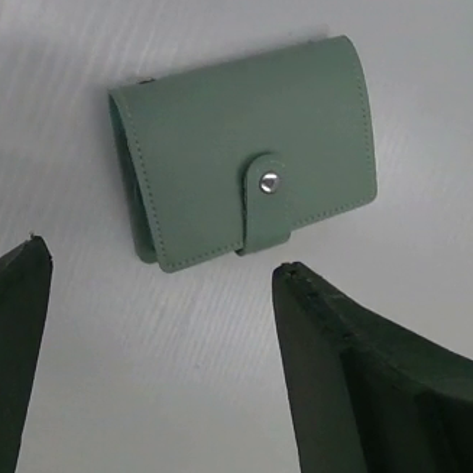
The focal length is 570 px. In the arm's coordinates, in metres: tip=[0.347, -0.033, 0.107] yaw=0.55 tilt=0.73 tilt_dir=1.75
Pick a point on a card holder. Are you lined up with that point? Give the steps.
Card holder: at (246, 151)
Spot straight below the gripper: (96, 208)
Error right in the picture ≈ 0.058 m
Error up in the picture ≈ 0.024 m
Picture right, in the arm's axes = (cos(yaw), sin(yaw)) = (cos(0.55), sin(0.55)) = (0.853, 0.523)
Picture up, in the arm's axes = (-sin(yaw), cos(yaw)) = (-0.523, 0.853)
Move = error right × picture right + error up × picture up = 0.058 × (0.853, 0.523) + 0.024 × (-0.523, 0.853) = (0.037, 0.051) m
New position = tip + move = (0.347, -0.033) + (0.037, 0.051) = (0.384, 0.018) m
Distance to move = √(0.037² + 0.051²) = 0.063 m
Lined up (within 0.02 m)? 0.063 ≥ 0.02, so no
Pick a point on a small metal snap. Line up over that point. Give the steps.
Small metal snap: at (269, 182)
Spot straight below the gripper: (96, 208)
Error right in the picture ≈ 0.068 m
Error up in the picture ≈ 0.011 m
Picture right, in the arm's axes = (cos(yaw), sin(yaw)) = (cos(0.55), sin(0.55)) = (0.853, 0.523)
Picture up, in the arm's axes = (-sin(yaw), cos(yaw)) = (-0.523, 0.853)
Move = error right × picture right + error up × picture up = 0.068 × (0.853, 0.523) + 0.011 × (-0.523, 0.853) = (0.052, 0.045) m
New position = tip + move = (0.347, -0.033) + (0.052, 0.045) = (0.399, 0.012) m
Distance to move = √(0.052² + 0.045²) = 0.069 m
Lined up already (within 0.02 m)? 0.069 ≥ 0.02, so no
